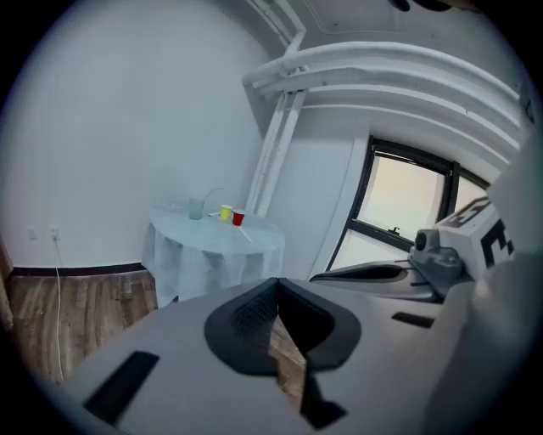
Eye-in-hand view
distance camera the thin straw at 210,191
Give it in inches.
about 45.9 in
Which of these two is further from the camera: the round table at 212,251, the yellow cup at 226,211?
the yellow cup
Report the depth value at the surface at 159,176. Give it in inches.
about 30.7 in
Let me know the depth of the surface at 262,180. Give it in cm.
about 113.9 cm
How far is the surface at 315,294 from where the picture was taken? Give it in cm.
about 7.5 cm
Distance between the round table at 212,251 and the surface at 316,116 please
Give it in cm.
about 141.4 cm
